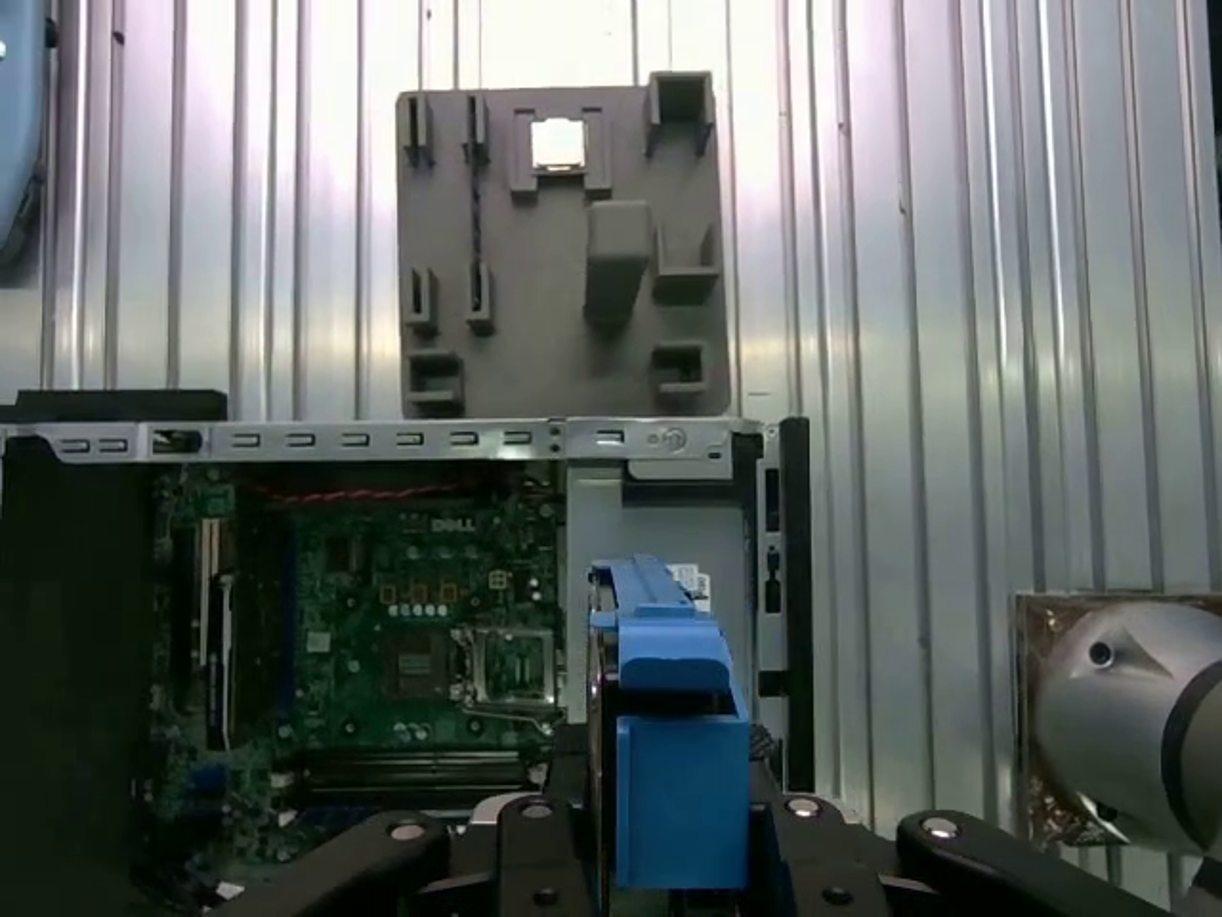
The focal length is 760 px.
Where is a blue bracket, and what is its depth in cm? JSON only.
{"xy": [680, 765], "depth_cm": 11.7}
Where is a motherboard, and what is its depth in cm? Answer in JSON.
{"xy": [358, 648], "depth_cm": 45.6}
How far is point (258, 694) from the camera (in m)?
0.413
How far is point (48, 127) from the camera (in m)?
0.486
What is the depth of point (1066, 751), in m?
0.454
